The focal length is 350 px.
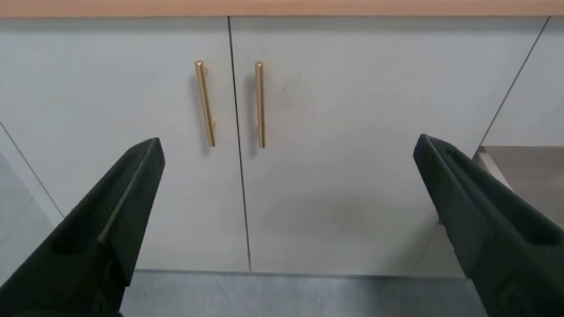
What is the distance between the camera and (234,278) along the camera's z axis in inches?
40.41

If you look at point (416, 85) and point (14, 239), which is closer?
point (416, 85)

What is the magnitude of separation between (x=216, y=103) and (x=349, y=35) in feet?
0.696

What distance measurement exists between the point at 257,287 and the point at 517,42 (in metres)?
0.851

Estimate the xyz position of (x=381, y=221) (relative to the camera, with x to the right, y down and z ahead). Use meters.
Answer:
(0.209, 0.134, 0.746)

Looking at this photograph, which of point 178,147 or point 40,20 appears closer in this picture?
point 40,20

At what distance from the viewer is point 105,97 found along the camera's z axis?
50.8 centimetres

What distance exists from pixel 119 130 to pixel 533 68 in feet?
2.046

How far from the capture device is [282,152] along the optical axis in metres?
0.597

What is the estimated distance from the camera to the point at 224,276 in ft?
3.383

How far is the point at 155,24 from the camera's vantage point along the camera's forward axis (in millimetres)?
431

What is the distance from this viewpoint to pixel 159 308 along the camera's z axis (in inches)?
37.68

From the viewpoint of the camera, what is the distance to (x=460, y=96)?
0.524 m

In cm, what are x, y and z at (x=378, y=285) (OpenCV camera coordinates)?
(28.0, 37.4, 102.3)

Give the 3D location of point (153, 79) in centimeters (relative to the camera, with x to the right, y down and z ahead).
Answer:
(-18.5, -11.3, 48.8)

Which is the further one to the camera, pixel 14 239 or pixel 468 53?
pixel 14 239

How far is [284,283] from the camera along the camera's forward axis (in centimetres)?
102.2

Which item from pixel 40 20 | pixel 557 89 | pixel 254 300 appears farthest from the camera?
pixel 254 300

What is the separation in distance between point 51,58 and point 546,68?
2.248 ft

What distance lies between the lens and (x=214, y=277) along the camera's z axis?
1.028 meters

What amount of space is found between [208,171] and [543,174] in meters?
0.695

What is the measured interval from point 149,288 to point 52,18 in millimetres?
808

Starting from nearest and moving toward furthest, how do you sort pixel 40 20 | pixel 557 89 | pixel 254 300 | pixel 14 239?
1. pixel 40 20
2. pixel 557 89
3. pixel 14 239
4. pixel 254 300
